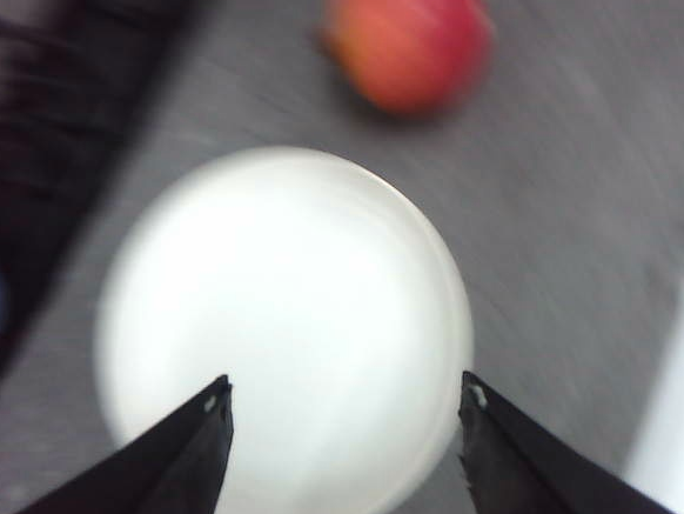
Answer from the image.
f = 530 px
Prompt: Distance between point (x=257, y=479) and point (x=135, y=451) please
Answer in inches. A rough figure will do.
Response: 8 inches

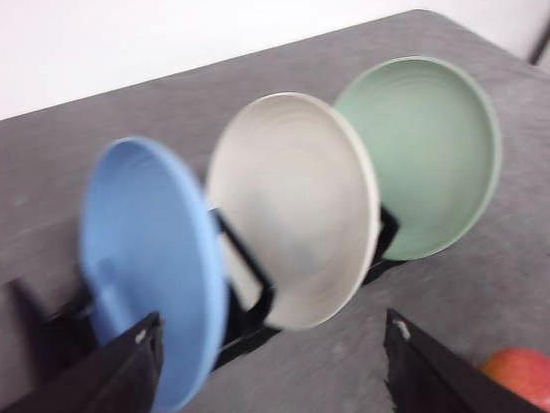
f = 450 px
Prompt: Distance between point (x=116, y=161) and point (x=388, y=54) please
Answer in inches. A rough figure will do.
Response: 24 inches

